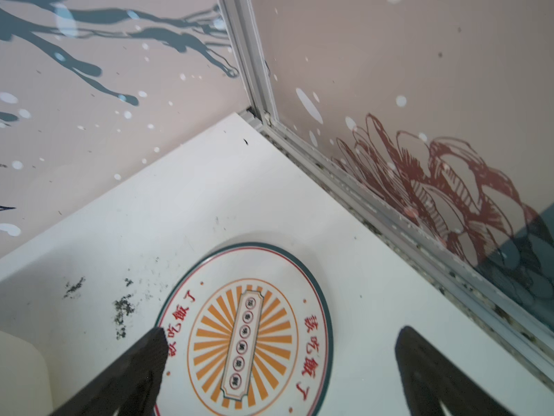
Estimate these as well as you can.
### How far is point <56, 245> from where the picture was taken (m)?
Roughly 0.360 metres.

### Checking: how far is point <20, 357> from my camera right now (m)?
Roughly 0.226 metres.

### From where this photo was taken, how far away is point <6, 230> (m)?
Roughly 0.370 metres.

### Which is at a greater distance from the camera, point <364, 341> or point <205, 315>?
Point <205, 315>.

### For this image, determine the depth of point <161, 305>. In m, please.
Roughly 0.274 metres.

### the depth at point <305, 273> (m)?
Roughly 0.245 metres.

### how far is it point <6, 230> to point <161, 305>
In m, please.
Roughly 0.310 metres.

